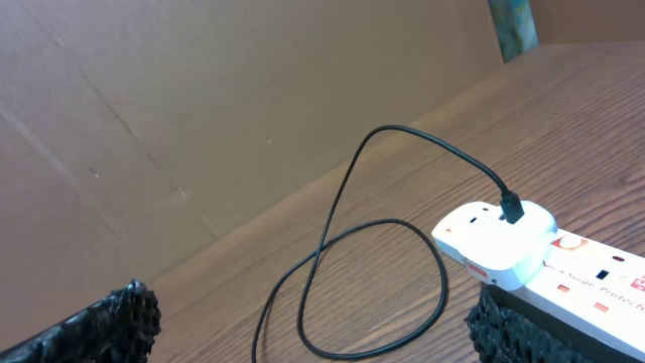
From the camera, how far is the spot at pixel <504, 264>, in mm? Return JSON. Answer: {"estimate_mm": 228}
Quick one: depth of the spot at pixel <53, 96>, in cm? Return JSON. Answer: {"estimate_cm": 52.4}
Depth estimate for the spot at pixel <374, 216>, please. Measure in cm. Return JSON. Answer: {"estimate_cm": 44.2}
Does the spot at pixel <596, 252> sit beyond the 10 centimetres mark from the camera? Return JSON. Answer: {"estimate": true}
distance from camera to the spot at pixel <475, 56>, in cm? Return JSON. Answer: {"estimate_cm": 63.1}
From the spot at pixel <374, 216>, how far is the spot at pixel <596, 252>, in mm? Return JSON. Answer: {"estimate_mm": 245}
